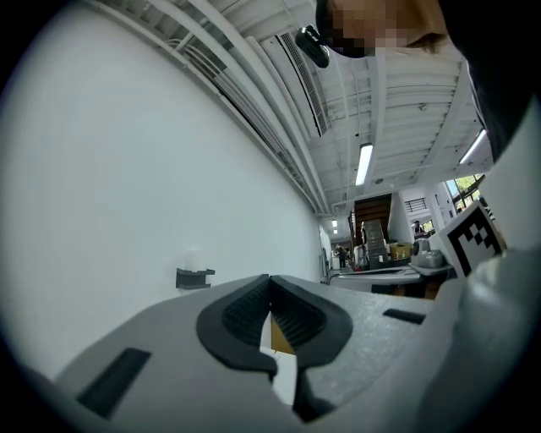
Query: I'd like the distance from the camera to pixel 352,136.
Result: Around 161.0cm.
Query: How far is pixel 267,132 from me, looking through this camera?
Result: Somewhere near 136.5cm.
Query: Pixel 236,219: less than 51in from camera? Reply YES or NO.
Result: YES
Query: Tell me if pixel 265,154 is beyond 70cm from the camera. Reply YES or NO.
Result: YES
